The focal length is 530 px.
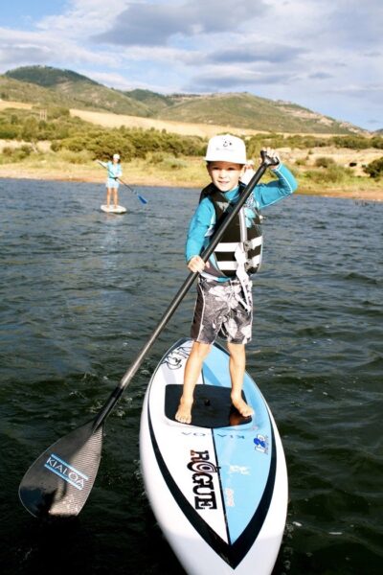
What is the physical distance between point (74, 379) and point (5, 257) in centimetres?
557

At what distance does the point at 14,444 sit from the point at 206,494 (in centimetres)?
164

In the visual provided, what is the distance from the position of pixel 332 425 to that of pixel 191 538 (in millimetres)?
2052

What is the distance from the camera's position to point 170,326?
6766mm

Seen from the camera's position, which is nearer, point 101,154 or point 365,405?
point 365,405

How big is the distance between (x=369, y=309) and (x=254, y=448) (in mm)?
4986

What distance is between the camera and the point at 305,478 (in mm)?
3594

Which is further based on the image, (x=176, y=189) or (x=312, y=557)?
(x=176, y=189)

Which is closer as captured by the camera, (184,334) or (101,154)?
(184,334)

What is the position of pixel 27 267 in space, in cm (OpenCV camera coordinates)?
(-282, -34, 916)

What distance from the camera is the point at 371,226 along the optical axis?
1708 centimetres

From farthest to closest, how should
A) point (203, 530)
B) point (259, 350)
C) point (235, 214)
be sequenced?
point (259, 350), point (235, 214), point (203, 530)

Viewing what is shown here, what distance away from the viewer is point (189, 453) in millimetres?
3174

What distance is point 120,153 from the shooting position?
37.2 meters

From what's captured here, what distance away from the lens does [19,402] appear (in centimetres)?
445

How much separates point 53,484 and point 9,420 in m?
1.15

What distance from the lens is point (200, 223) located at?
139 inches

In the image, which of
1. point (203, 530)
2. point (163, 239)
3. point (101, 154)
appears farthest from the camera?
point (101, 154)

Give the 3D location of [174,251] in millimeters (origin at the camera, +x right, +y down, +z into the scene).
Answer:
(-369, -790, 11734)

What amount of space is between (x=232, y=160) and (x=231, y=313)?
40.8 inches

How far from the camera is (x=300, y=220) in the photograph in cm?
1775

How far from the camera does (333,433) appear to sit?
13.8 feet

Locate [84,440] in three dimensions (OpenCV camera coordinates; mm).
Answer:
(-687, 983, 3436)
